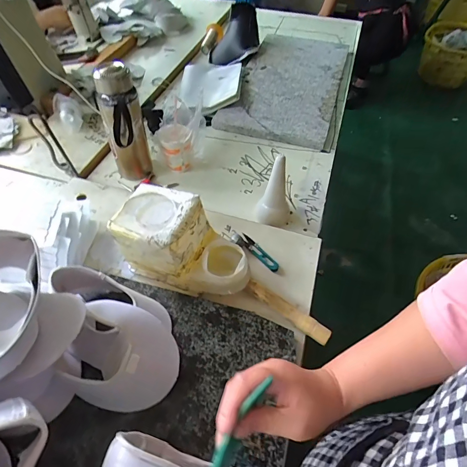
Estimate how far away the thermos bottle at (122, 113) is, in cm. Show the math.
Opposite edges: (107, 62), (140, 180)
Actual size ≈ 25.7 cm
Apparent size = sqrt((140 - 107)^2 + (180 - 62)^2) = 123 px
Focal length ≈ 340 px
Distance from the camera = focal length * actual size / apparent size = 340 * 25.7 / 123 = 71.0 cm
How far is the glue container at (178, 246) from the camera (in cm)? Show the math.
Opposite edges: (140, 184), (230, 294)
Actual size ≈ 23.1 cm
Apparent size = sqrt((230 - 140)^2 + (294 - 184)^2) = 142 px
Distance from the camera = focal length * actual size / apparent size = 340 * 23.1 / 142 = 55.3 cm
